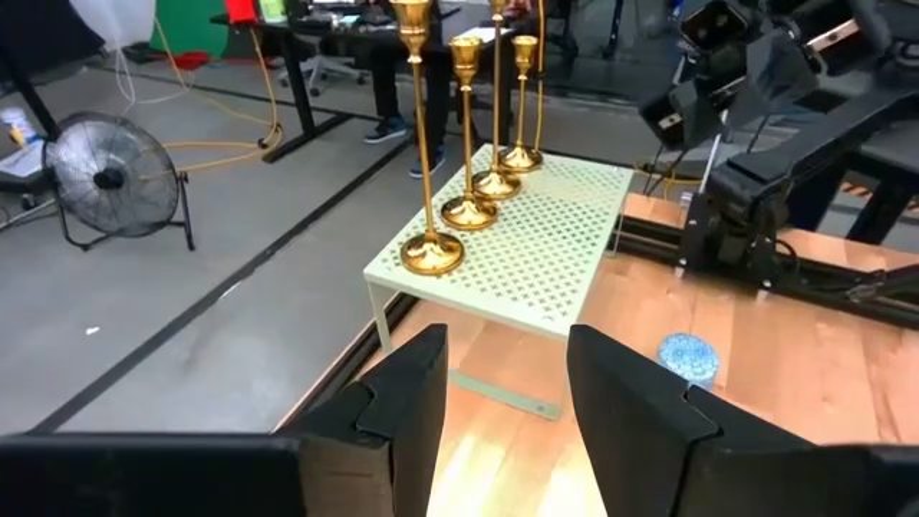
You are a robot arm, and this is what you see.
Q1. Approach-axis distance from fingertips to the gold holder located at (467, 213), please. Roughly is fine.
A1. 0.42 m

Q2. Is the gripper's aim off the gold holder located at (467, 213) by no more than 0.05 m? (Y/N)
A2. N

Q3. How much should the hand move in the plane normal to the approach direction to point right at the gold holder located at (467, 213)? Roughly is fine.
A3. left: 0.01 m and down: 0.07 m

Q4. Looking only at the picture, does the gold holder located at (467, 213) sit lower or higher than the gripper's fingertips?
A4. higher

